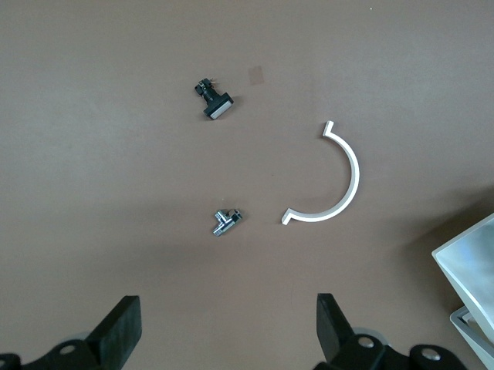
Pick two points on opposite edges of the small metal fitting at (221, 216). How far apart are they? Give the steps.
Real size ≈ 3.7 cm
Edges: (217, 211), (230, 227)
Size in the image = √((230 - 217)² + (227 - 211)²) = 21 px
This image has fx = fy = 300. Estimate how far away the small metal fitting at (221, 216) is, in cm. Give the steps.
Depth = focal length × real size / size in the image = 300 × 3.7 / 21 = 52.9 cm
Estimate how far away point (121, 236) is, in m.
0.566
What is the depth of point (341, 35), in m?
0.493
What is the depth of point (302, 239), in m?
0.548
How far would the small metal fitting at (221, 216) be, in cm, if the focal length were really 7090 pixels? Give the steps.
Depth = focal length × real size / size in the image = 7090 × 3.7 / 21 = 1249.2 cm
